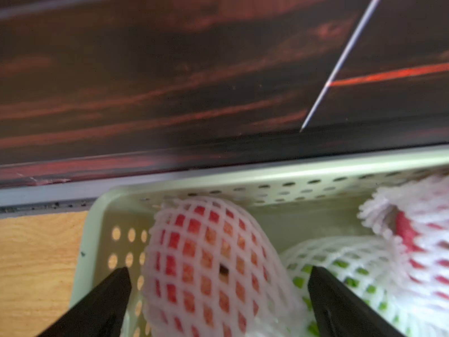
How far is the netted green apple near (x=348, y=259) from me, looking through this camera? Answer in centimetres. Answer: ~10.8 cm.
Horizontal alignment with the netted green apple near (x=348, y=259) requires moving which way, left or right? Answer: Right.
